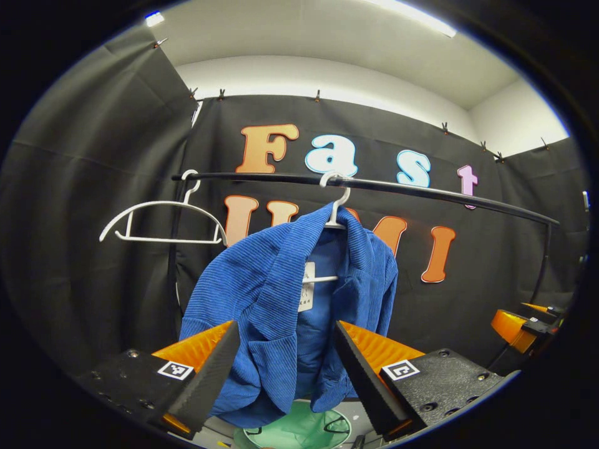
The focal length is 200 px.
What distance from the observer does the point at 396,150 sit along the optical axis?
781 mm

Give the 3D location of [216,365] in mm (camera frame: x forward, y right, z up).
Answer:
(79, -46, -92)

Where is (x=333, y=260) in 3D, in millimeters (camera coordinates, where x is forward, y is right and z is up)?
(325, 57, -69)

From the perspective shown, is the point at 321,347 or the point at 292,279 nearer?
the point at 292,279

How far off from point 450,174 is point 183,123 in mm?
1385

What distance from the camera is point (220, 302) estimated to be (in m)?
0.22

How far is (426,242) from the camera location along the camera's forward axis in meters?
0.73

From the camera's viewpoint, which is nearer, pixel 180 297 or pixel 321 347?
pixel 321 347

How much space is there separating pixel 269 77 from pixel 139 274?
4.621ft

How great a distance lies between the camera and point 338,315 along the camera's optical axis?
1.031ft

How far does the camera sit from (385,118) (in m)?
0.81

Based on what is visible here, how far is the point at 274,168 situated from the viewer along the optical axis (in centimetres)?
85.0

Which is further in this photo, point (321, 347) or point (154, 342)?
point (154, 342)

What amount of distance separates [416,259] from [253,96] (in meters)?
1.25

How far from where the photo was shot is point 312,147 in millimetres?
843

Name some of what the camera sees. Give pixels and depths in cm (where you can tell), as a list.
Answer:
- white paper tag (306, 287)
- black metal rail (428, 191): 25.9 cm
- blue ribbed-knit jacket (266, 299): 23.9 cm
- pale green round laundry hamper (297, 429)
- white plastic hanger (336, 206)

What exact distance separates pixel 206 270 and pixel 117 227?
586 mm

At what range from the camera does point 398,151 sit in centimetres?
77.8
